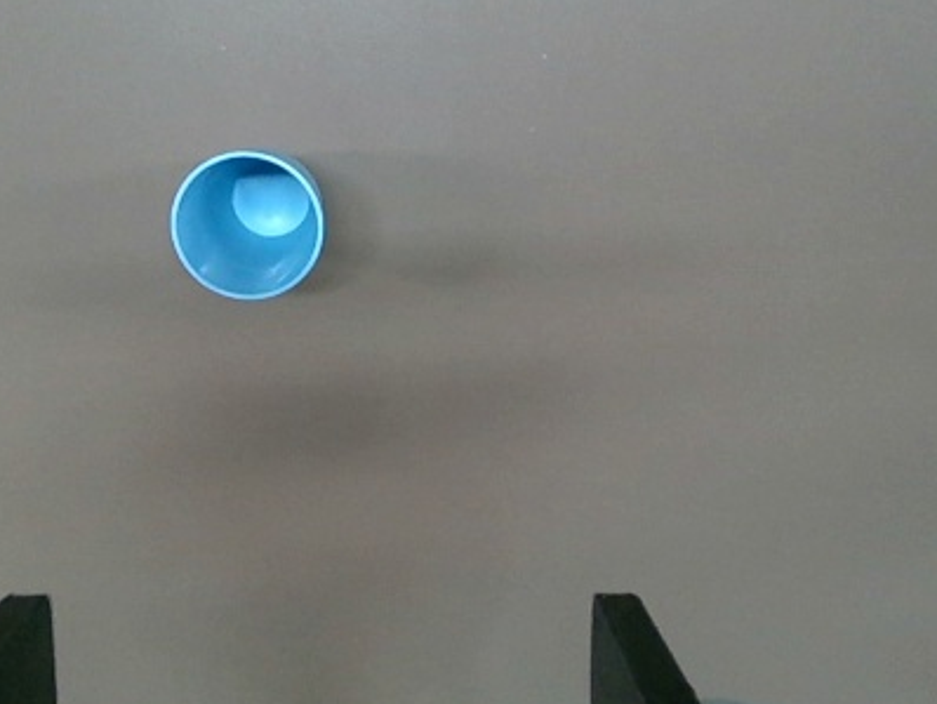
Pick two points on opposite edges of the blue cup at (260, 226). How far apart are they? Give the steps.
Real size ≈ 9.0 cm
Edge pixels: (170, 226), (323, 226)
Apparent size = 323 - 170 = 153 px
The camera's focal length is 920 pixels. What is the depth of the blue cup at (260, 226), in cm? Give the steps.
Distance from the camera = focal length · real size / apparent size = 920 · 9.0 / 153 = 54.1 cm
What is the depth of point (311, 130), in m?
0.56
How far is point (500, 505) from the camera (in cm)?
61.7
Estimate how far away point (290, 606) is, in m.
0.64
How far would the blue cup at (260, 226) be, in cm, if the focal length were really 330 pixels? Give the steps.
Distance from the camera = focal length · real size / apparent size = 330 · 9.0 / 153 = 19.4 cm
